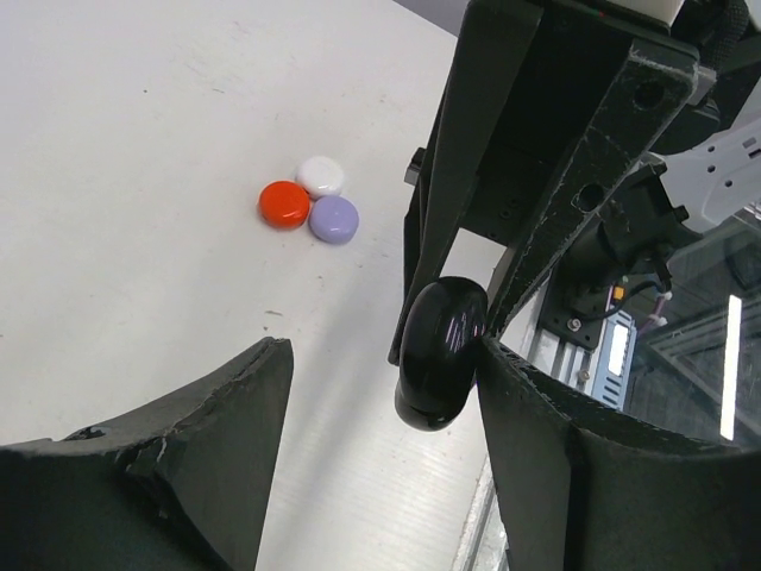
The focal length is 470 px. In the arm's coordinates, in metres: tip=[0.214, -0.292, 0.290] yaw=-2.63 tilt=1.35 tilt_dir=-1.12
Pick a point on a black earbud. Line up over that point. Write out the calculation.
Black earbud: pixel (445, 326)
Spot straight below the gripper: (299, 453)
Offset right in the image ≈ 0.015 m
Offset up in the image ≈ 0.001 m
Image right, in the arm's axes = (cos(yaw), sin(yaw)) = (cos(-2.63), sin(-2.63)) = (-0.872, -0.490)
Image up, in the arm's axes = (-sin(yaw), cos(yaw)) = (0.490, -0.872)
Move = offset right * image right + offset up * image up = 0.015 * (-0.872, -0.490) + 0.001 * (0.490, -0.872) = (-0.013, -0.008) m
Goal = tip + move = (0.214, -0.292) + (-0.013, -0.008) = (0.201, -0.300) m
Length of the move = sqrt((-0.013)^2 + (-0.008)^2) = 0.015 m
Lined up to begin with (within 0.02 m)? 0.015 < 0.02, so yes
